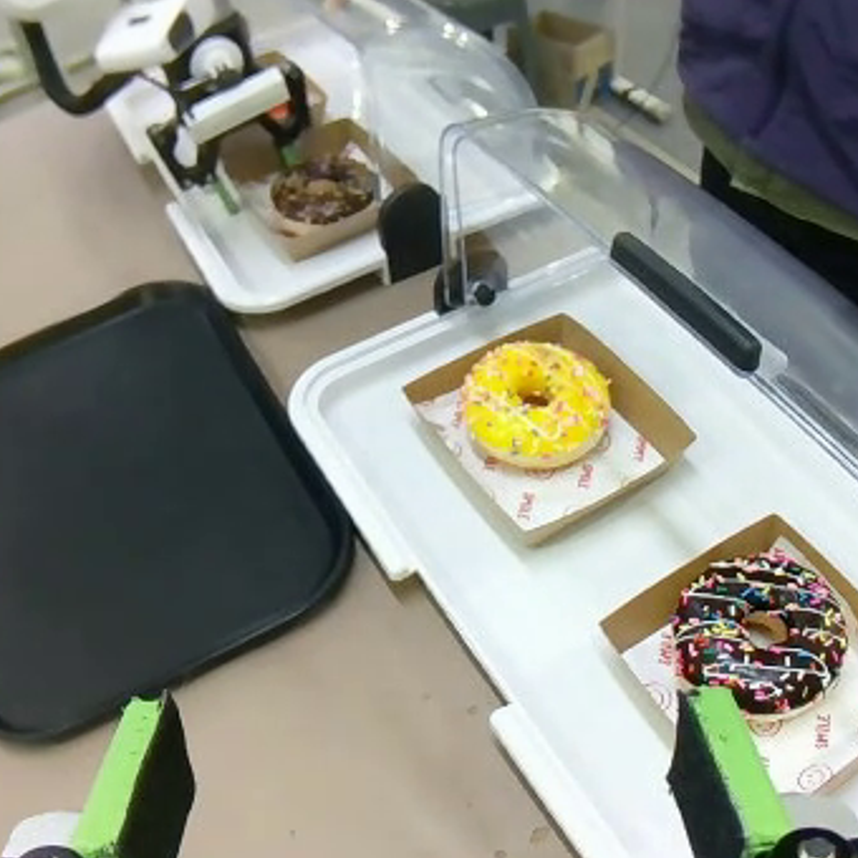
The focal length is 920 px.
Input: Would a photo of the yellow donut at (533,399) taken from the same distance as one of the black tray at (129,518) show it larger?
Output: No.
Input: Would nudging the yellow donut at (533,399) leftward in the camera's view give it more room from the sprinkled donut at (775,677)?
Output: Yes.
Input: Panning which way, right or left, would be a mistake if you want the black tray at (129,518) centred in the shot?
Output: Right.
Input: Which of the sprinkled donut at (775,677) or the yellow donut at (533,399) does not have the other one to its right, from the camera's view?
Output: The sprinkled donut.
